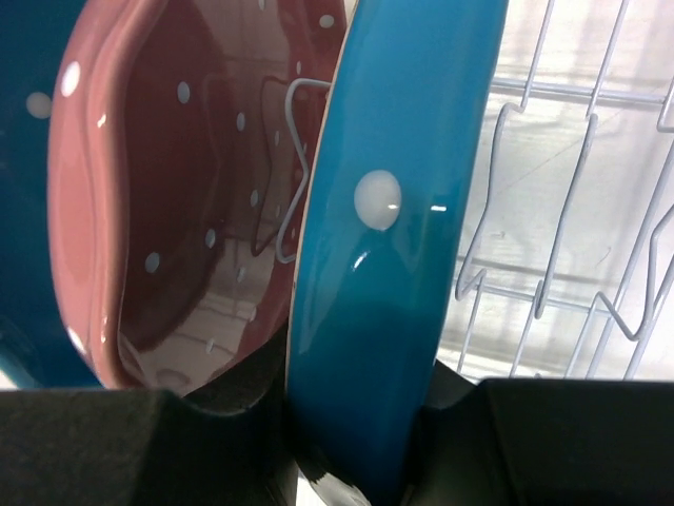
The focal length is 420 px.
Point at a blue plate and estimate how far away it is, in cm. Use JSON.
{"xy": [415, 71], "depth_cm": 6.6}
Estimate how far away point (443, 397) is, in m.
0.074
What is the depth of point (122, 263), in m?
0.077
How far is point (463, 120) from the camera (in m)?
0.065
